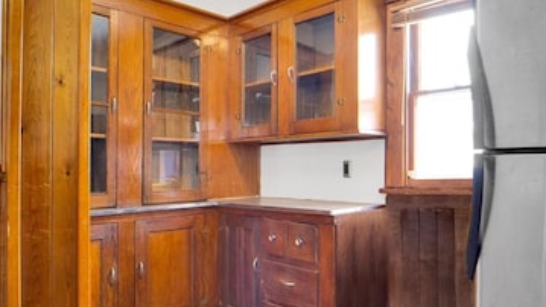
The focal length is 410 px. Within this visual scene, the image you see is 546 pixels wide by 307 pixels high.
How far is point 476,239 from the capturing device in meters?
1.03

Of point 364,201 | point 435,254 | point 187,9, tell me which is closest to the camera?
point 435,254

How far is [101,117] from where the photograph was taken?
279 cm

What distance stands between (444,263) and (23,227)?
6.39 ft

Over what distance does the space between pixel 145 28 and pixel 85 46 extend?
1949mm

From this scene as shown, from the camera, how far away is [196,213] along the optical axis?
2934mm

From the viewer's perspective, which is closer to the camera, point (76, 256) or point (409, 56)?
point (76, 256)

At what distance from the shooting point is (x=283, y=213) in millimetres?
2439

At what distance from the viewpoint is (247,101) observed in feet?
10.3

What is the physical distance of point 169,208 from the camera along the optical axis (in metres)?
2.83

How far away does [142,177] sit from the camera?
2.86 meters

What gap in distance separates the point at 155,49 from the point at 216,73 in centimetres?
44

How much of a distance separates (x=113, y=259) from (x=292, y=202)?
1138mm

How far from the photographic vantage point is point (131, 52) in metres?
2.86

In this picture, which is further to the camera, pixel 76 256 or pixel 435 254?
pixel 435 254

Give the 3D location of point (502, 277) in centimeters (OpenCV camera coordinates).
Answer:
(61, 33, 97)

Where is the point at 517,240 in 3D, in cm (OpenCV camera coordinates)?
(64, 23, 95)

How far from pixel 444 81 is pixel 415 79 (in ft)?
0.58

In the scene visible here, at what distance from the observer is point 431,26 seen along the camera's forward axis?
2.32 metres

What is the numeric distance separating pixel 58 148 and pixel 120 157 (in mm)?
1807

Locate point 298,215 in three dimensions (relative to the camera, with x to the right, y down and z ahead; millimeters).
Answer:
(165, 360, 2351)

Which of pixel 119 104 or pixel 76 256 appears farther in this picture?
pixel 119 104

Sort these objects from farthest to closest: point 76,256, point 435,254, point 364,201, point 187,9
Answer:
1. point 187,9
2. point 364,201
3. point 435,254
4. point 76,256
